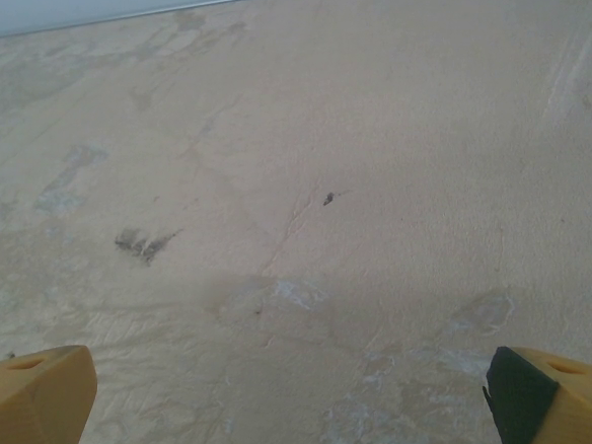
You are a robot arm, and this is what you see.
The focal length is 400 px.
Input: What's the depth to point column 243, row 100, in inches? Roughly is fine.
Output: Looks like 11 in.
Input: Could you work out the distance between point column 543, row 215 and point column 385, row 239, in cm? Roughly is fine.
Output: Just about 7 cm.
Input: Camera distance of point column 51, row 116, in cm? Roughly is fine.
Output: Approximately 29 cm.
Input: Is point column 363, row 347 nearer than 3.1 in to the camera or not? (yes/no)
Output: no
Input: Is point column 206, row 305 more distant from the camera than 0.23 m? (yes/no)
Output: no
